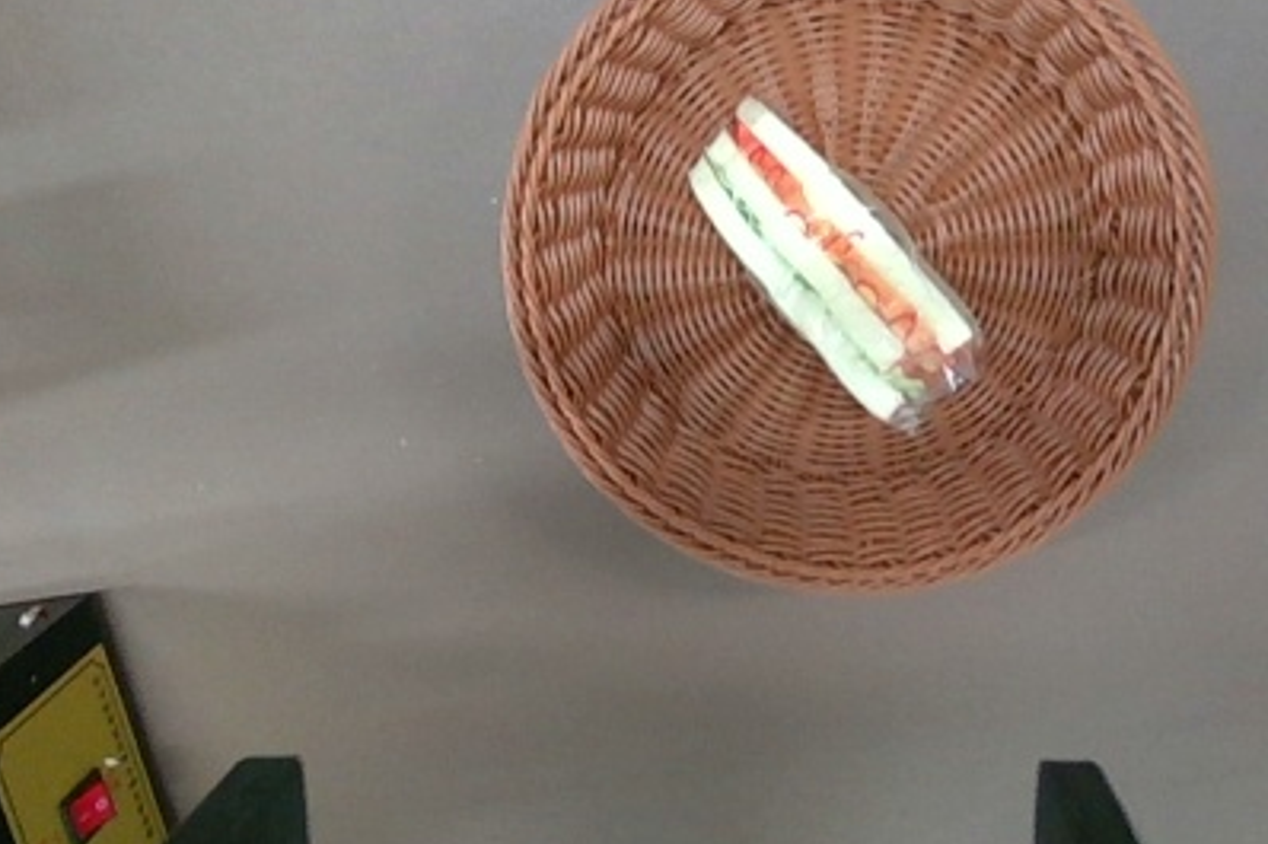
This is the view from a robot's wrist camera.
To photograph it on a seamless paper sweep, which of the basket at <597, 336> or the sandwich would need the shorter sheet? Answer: the sandwich
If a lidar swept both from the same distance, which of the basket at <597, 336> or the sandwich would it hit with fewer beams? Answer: the sandwich
